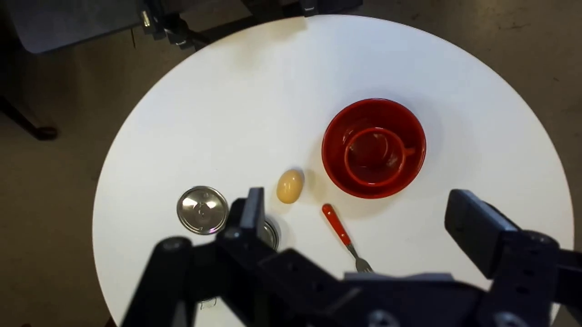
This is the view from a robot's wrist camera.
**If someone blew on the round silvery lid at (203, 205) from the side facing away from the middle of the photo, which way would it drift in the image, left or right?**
right

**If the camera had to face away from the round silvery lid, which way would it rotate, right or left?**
right

